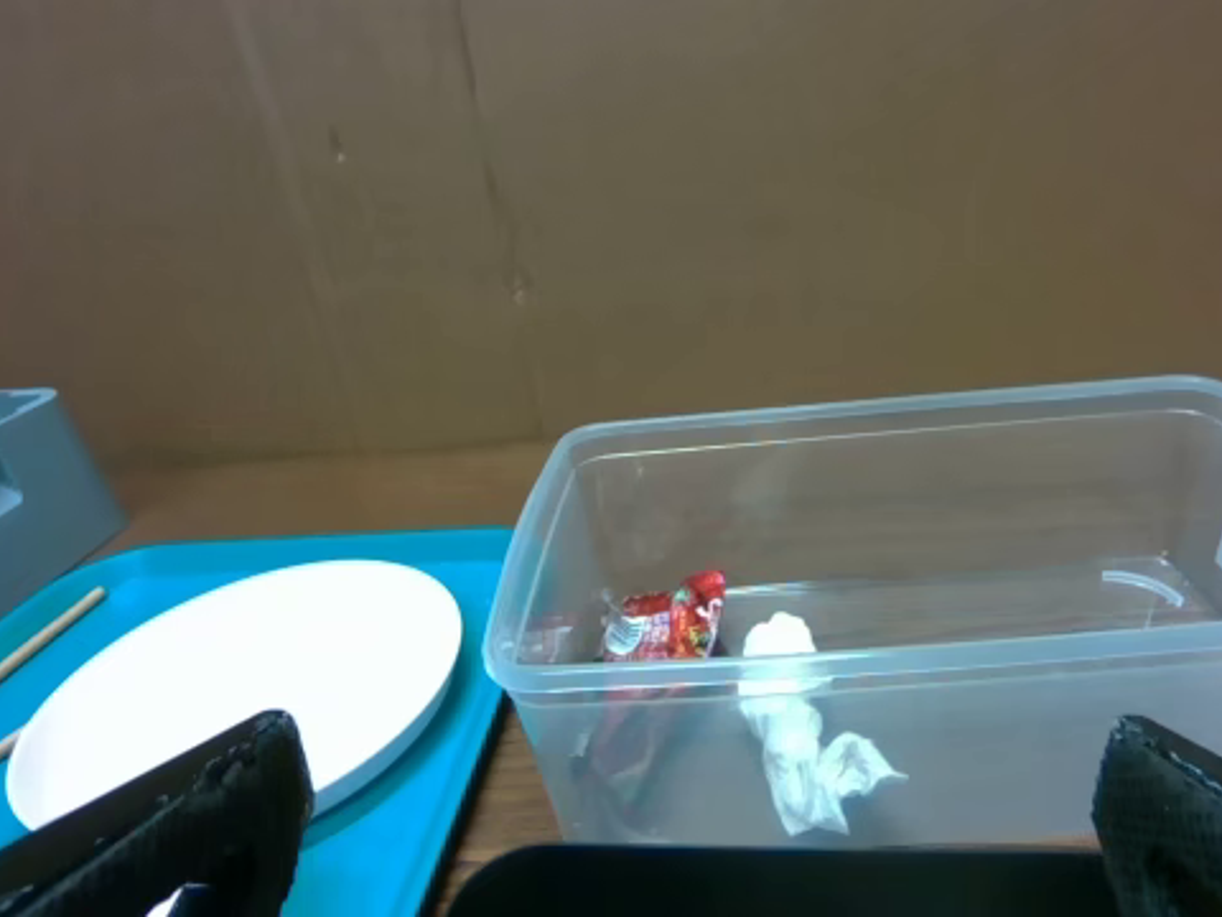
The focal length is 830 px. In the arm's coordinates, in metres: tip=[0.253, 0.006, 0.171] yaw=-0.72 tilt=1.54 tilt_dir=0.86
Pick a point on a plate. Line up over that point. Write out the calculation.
Plate: pixel (324, 640)
Where the gripper would land: below the picture
Offset right in the picture ≈ -0.213 m
Offset up in the picture ≈ 0.267 m
Picture right, in the arm's axes = (cos(yaw), sin(yaw)) = (cos(-0.72), sin(-0.72)) = (0.752, -0.659)
Picture up, in the arm's axes = (-sin(yaw), cos(yaw)) = (0.659, 0.752)
Move = offset right × picture right + offset up × picture up = -0.213 × (0.752, -0.659) + 0.267 × (0.659, 0.752) = (0.016, 0.341) m
Goal = tip + move = (0.253, 0.006) + (0.016, 0.341) = (0.269, 0.347) m
Distance to move = √(0.016² + 0.341²) = 0.341 m
Lined up before moving (within 0.02 m)? 0.341 ≥ 0.02, so no
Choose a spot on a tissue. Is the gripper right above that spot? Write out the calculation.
Tissue: pixel (833, 773)
Where the gripper would land: below the picture
Offset right in the picture ≈ 0.031 m
Offset up in the picture ≈ 0.133 m
Picture right, in the arm's axes = (cos(yaw), sin(yaw)) = (cos(-0.72), sin(-0.72)) = (0.752, -0.659)
Picture up, in the arm's axes = (-sin(yaw), cos(yaw)) = (0.659, 0.752)
Move = offset right × picture right + offset up × picture up = 0.031 × (0.752, -0.659) + 0.133 × (0.659, 0.752) = (0.111, 0.080) m
Goal = tip + move = (0.253, 0.006) + (0.111, 0.080) = (0.364, 0.086) m
Distance to move = √(0.111² + 0.080²) = 0.137 m
Lined up (within 0.02 m)? 0.137 ≥ 0.02, so no
